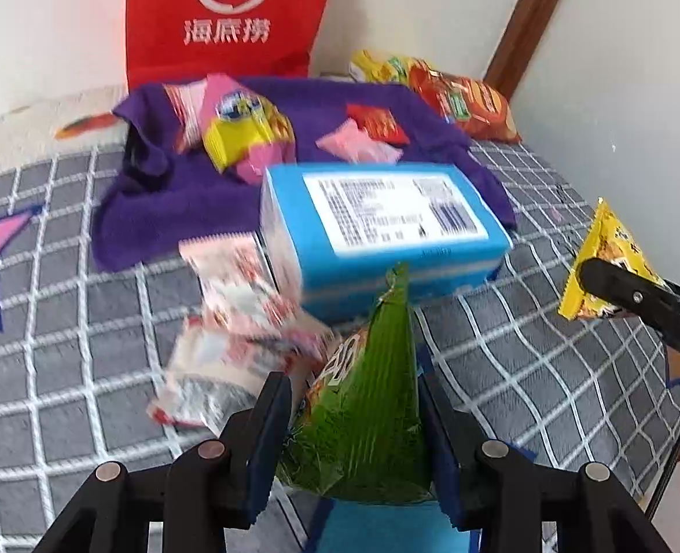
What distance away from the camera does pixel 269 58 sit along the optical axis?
1.176 feet

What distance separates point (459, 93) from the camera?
0.431 metres

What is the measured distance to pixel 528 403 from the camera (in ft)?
0.691

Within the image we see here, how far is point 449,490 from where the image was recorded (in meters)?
0.066

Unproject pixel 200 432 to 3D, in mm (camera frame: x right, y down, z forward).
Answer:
(-72, 78, 159)

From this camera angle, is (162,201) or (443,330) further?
(443,330)

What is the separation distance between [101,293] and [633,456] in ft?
1.426

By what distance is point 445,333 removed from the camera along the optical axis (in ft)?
0.780

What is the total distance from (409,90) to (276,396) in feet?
1.430

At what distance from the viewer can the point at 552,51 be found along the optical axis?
52.6cm

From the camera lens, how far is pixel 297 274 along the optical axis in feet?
0.593

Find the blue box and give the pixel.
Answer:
(381,231)

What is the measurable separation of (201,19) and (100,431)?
38.1 cm

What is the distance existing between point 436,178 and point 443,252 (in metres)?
0.071

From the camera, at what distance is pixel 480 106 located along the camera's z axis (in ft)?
1.463

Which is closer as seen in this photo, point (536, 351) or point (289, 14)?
point (536, 351)

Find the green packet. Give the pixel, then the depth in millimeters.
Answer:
[363, 399], 84 millimeters

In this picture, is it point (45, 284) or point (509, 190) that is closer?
point (45, 284)

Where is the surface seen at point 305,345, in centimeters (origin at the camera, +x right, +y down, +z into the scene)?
(-1.8, 3.4, 17.6)
